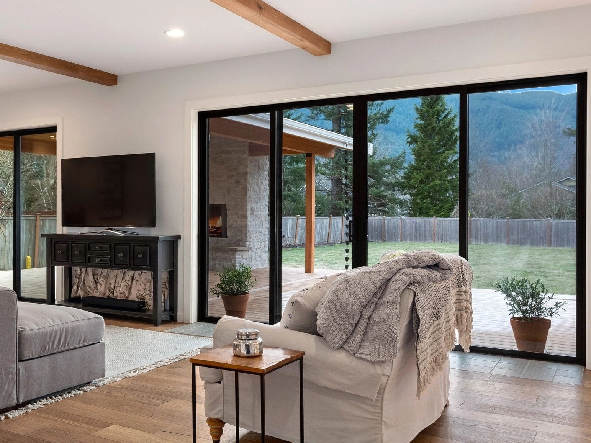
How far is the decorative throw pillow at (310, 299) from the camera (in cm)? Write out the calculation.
Edge pixels: (338, 272), (314, 334)
True span ≈ 28.8 cm
Span in pixels = sqrt((338 - 314)^2 + (334 - 272)^2) = 66 px
Focal length ≈ 630 px
Depth = focal length * true span / span in pixels = 630 * 28.8 / 66 = 274.9 cm
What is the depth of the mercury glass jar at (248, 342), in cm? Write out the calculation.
Edge pixels: (232, 344), (263, 344)
True span ≈ 12.0 cm
Span in pixels = 263 - 232 = 31 px
Depth = focal length * true span / span in pixels = 630 * 12.0 / 31 = 243.9 cm
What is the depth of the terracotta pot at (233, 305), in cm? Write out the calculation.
Edge pixels: (220, 296), (249, 296)
True span ≈ 26.7 cm
Span in pixels = 249 - 220 = 29 px
Depth = focal length * true span / span in pixels = 630 * 26.7 / 29 = 580.0 cm
